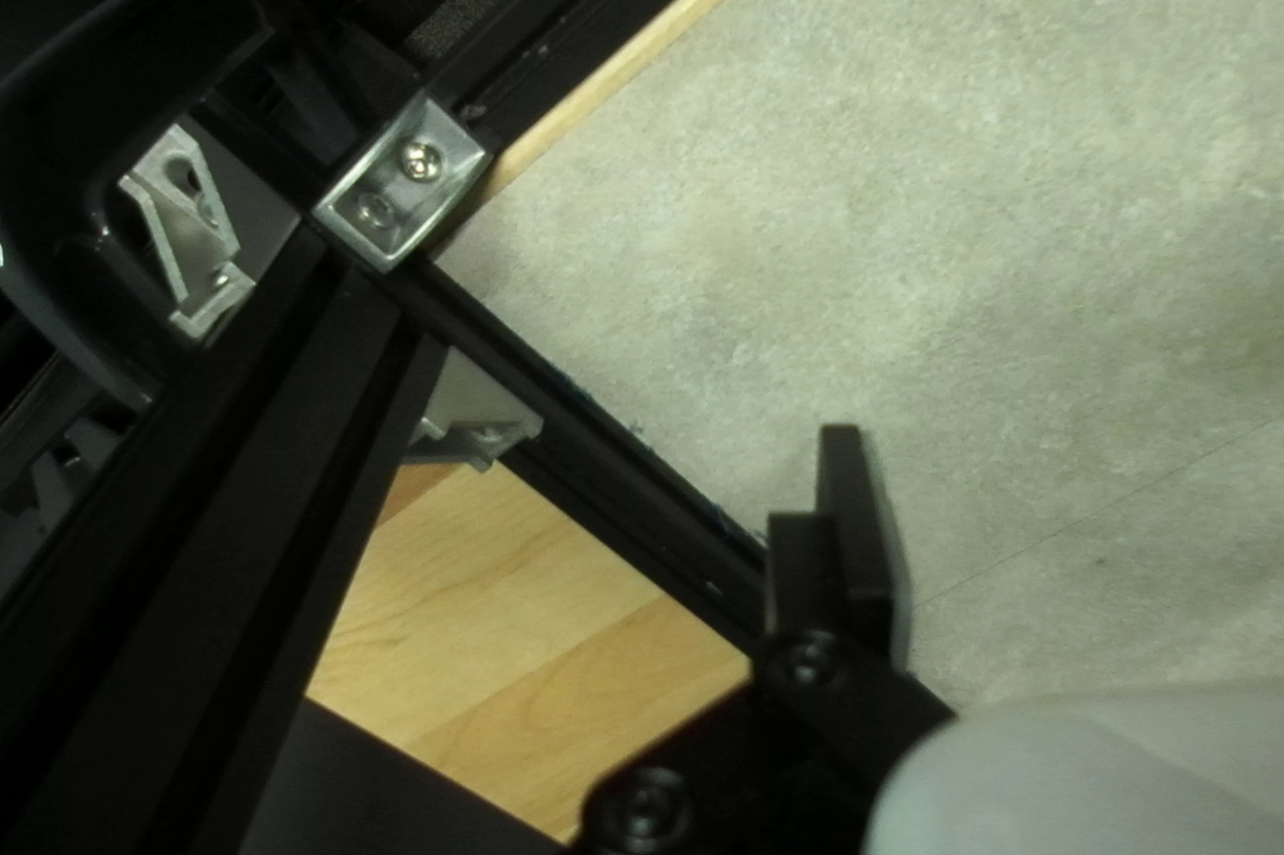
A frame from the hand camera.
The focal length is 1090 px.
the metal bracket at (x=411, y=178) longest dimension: 0.034 metres.
